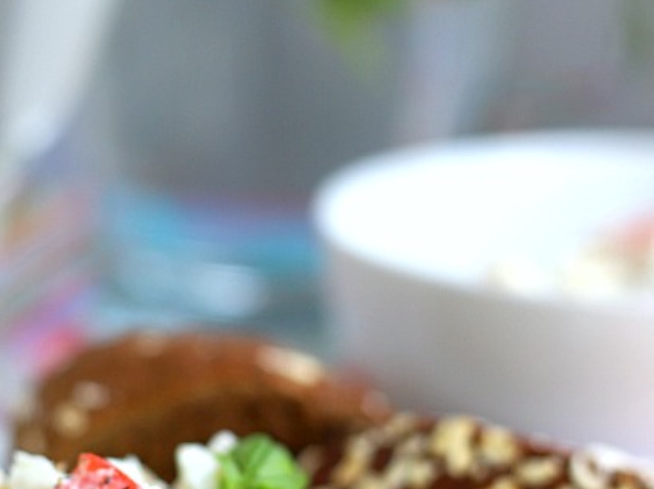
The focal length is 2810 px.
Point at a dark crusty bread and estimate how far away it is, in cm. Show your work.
Location: (187, 398)
Endpoints: (16, 414), (377, 394)
Size in pixels = sqrt((377 - 16)^2 + (414 - 394)^2) = 362 px
Physical size: about 8.2 cm
Distance from the camera = focal length * physical size / size in pixels = 2810 * 8.2 / 362 = 63.7 cm
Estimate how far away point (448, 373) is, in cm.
67.5
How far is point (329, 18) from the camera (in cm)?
80.9
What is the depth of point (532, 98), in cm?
106.1
